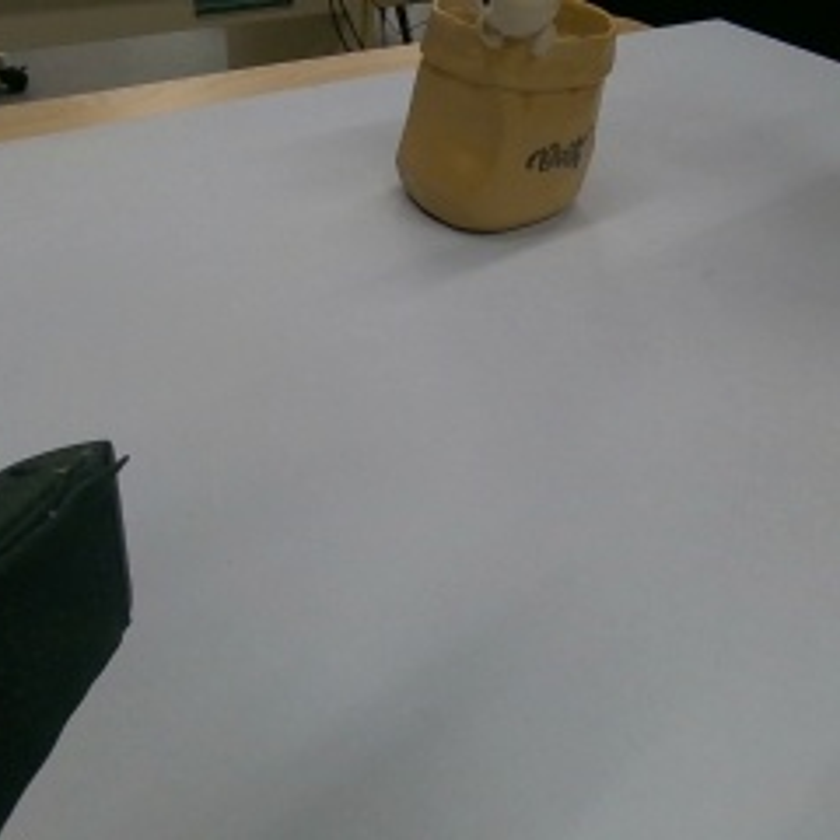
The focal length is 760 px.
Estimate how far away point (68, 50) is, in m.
1.912
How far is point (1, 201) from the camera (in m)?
0.308
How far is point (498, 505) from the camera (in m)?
0.211
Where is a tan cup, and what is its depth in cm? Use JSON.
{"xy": [505, 103], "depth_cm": 28.5}
